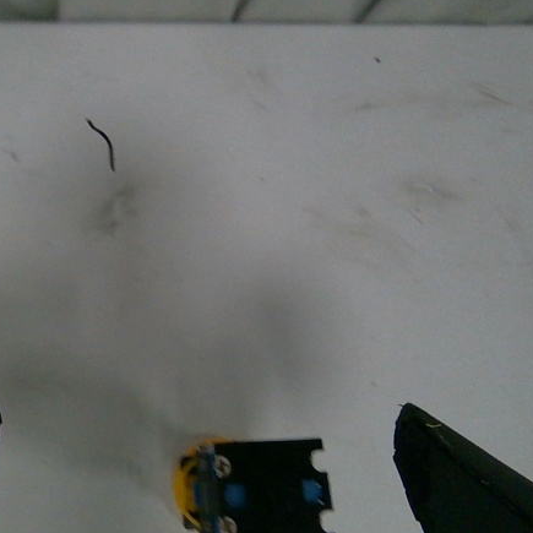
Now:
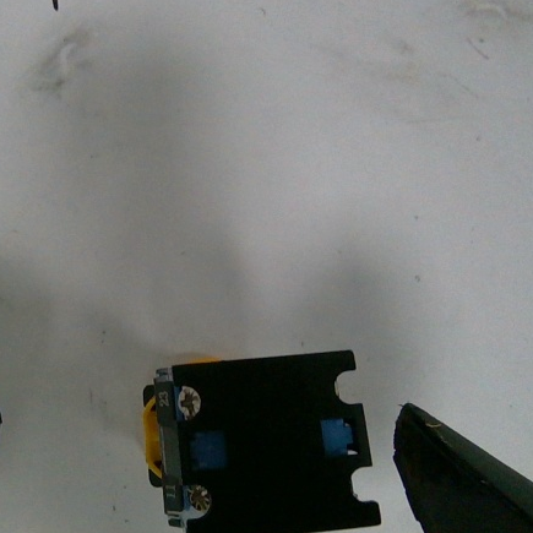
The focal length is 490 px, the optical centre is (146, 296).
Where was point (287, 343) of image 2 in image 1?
[277, 430]
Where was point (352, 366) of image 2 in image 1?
[321, 448]
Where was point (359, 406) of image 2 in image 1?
[325, 473]
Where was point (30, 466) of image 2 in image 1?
[81, 517]
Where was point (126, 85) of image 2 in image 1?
[162, 229]
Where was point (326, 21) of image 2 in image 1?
[307, 190]
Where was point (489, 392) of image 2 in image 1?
hidden
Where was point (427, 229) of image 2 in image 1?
[380, 347]
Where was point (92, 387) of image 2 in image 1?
[131, 457]
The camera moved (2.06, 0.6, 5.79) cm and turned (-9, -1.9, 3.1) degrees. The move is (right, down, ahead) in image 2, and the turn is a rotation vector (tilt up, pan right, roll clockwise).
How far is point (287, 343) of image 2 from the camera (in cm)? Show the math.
In image 1: (277, 430)
Lens distortion: small
Corrected for the turn = (277, 430) rotated by (9, 1.9, -3.1) degrees = (295, 343)
Shift in x = 295 − 287 = 8 px, too small to triangulate
Depth by eye ≈ 16.3 cm
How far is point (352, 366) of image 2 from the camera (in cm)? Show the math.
In image 1: (321, 448)
Lens distortion: small
Corrected for the turn = (321, 448) rotated by (9, 1.9, -3.1) degrees = (339, 359)
Shift in x = 339 − 352 = -13 px
Pixels from centre = 339 − 146 = 193 px
Depth = (focal length × move right − pixels from centre × move ahead) ÷ shift = (490 × 2.06 − 193 × 5.79) ÷ (-13) = (1009.4 − 1117.47) ÷ (-13) = -108.07 ÷ (-13) = 8.3 cm
